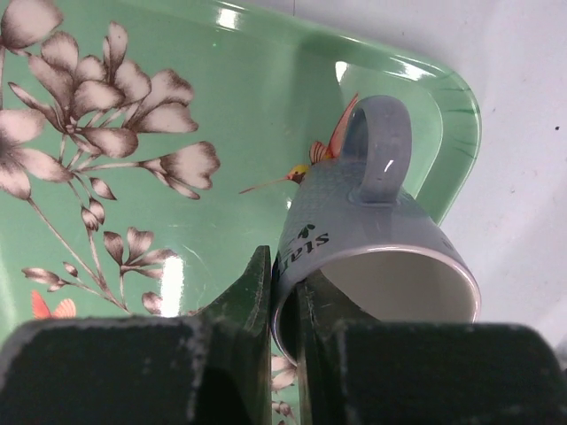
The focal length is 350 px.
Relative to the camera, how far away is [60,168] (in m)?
0.169

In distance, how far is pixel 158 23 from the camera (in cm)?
14.1

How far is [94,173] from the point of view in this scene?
0.564ft

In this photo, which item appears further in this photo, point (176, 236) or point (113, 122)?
point (176, 236)

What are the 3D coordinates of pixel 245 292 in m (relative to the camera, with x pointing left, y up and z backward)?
(0.011, -0.021, -0.093)

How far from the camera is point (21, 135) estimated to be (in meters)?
0.159

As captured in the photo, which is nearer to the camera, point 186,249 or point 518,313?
point 186,249

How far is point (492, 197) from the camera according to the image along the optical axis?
0.206 m

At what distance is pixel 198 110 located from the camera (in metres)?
0.161

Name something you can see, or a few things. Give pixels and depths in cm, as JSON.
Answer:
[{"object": "green flowered tray", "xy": [134, 230], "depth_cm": 19.1}, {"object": "grey mug", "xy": [372, 230], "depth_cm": 10.2}]

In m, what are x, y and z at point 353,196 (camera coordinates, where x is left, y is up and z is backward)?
(-0.023, 0.006, -0.120)

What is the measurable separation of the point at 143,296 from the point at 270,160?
0.121 metres

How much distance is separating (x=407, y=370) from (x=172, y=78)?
155 mm

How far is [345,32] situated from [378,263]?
10.1 centimetres

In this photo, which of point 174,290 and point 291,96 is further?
point 174,290

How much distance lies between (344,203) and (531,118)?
134mm

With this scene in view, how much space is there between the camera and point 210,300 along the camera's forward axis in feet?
0.738

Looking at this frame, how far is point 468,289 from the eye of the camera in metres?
0.117
